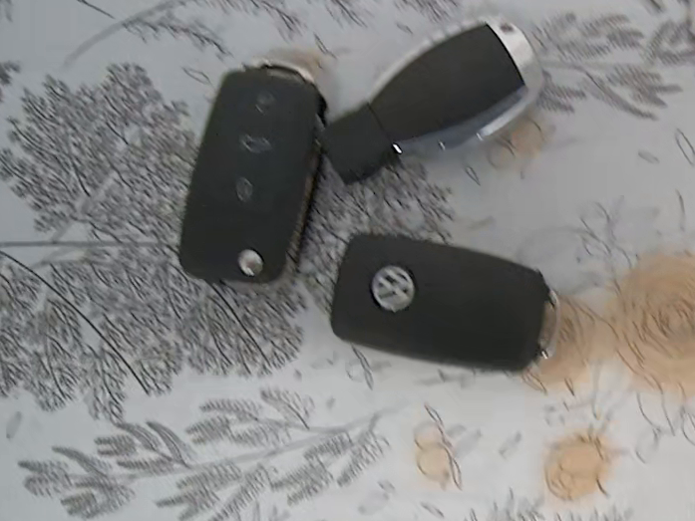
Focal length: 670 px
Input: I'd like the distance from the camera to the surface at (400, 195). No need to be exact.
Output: 234mm
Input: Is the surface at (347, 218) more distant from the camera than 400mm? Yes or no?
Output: no
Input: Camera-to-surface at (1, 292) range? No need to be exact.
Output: 254mm
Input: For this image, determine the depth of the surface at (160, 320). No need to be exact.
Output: 241mm
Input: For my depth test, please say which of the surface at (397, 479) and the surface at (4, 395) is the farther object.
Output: the surface at (4, 395)
